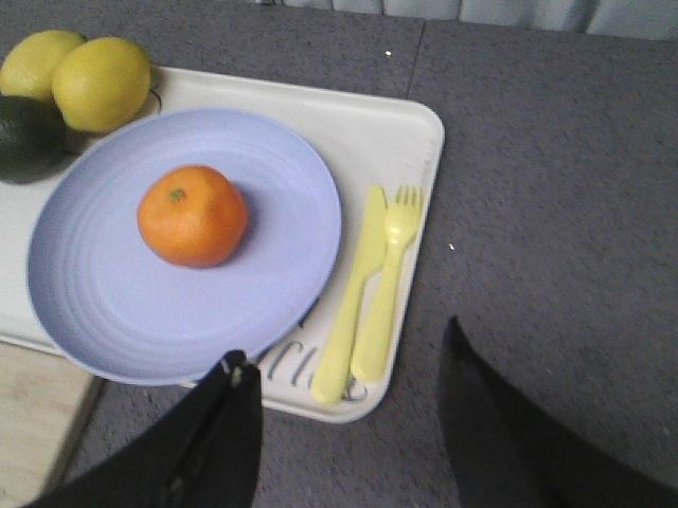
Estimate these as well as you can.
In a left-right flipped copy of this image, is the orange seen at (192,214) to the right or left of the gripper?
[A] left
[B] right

B

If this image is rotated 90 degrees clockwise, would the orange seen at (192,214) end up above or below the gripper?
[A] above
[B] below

A

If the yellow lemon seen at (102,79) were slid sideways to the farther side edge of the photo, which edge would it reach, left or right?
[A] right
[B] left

A

